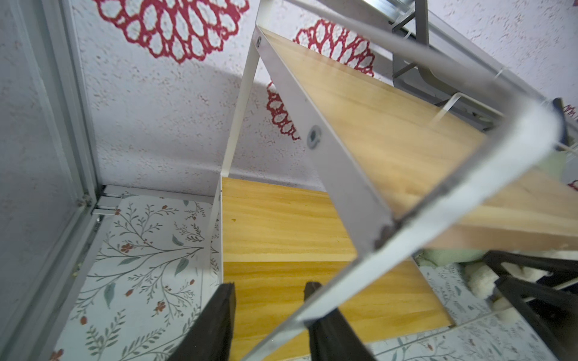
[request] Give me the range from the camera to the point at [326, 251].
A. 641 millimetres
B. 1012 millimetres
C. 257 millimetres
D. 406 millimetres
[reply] C
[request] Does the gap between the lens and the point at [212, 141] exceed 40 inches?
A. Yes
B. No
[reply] B
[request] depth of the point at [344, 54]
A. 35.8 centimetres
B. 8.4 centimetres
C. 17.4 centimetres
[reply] A
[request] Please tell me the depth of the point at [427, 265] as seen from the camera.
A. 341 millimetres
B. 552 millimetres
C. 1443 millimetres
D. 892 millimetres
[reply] B
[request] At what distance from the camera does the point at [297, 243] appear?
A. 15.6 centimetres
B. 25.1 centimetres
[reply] B
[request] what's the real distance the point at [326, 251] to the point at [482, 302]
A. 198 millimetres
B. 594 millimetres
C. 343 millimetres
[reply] B
